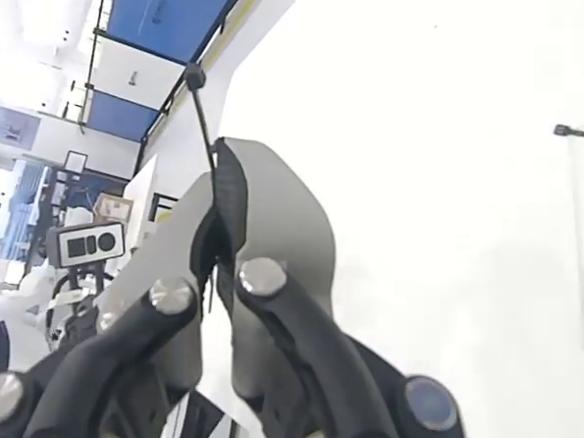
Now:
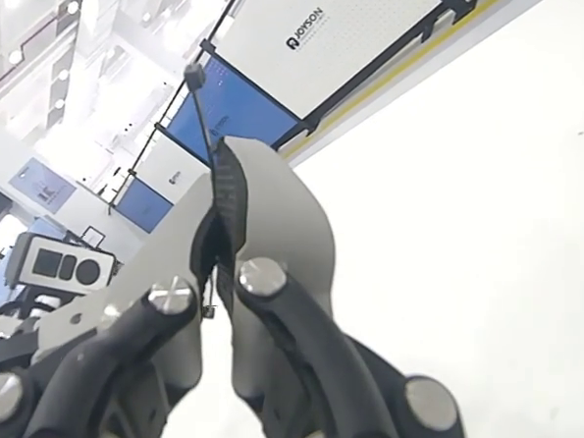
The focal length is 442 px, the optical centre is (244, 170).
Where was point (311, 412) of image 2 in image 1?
on the gripper
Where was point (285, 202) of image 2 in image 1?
moved
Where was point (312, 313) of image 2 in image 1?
on the gripper
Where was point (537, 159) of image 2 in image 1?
[418, 41]
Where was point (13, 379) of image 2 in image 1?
on the gripper
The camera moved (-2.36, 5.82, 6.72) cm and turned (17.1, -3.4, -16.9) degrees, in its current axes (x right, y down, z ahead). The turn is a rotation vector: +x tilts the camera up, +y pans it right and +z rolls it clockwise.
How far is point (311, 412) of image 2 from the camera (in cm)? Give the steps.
In image 1: it moves with the camera, so can't triangulate
Depth ~ 7.2 cm
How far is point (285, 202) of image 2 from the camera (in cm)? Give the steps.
In image 1: it moved, so can't triangulate
Depth ~ 10.6 cm
